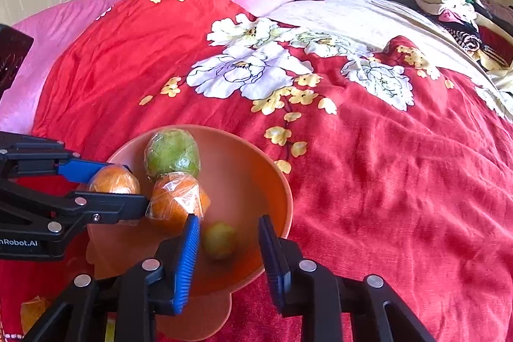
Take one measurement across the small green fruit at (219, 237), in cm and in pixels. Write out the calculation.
True span: about 2.4 cm
Endpoints: (219, 221), (219, 260)
Span in the image = 260 - 221 = 39 px
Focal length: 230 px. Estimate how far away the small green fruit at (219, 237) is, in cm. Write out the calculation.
Distance = focal length * true span / span in the image = 230 * 2.4 / 39 = 14.2 cm
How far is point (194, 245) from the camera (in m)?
0.104
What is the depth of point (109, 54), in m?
0.299
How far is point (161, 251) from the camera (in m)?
0.089
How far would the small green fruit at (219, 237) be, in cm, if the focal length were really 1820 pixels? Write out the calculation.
Distance = focal length * true span / span in the image = 1820 * 2.4 / 39 = 112.0 cm
